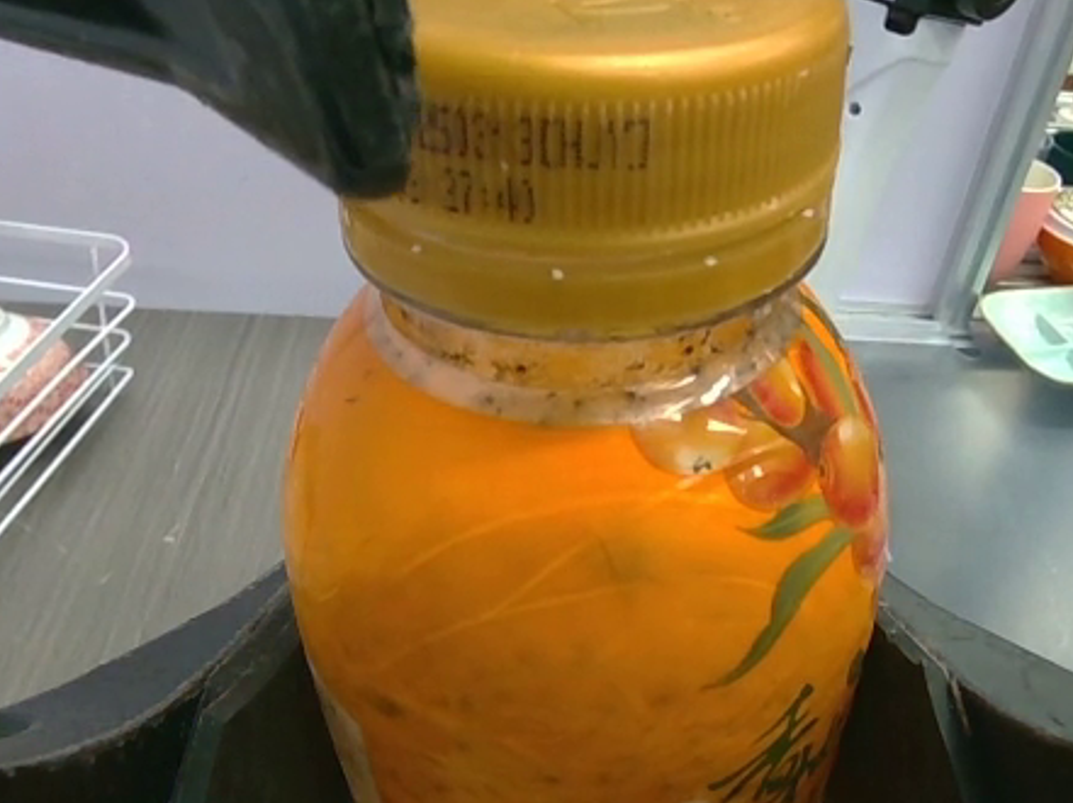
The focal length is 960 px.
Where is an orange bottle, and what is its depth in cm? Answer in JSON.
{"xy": [587, 512], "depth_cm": 7.3}
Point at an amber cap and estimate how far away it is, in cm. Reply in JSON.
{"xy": [624, 156], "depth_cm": 5.9}
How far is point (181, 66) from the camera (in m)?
0.065
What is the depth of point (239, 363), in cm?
71.0
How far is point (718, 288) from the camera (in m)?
0.068
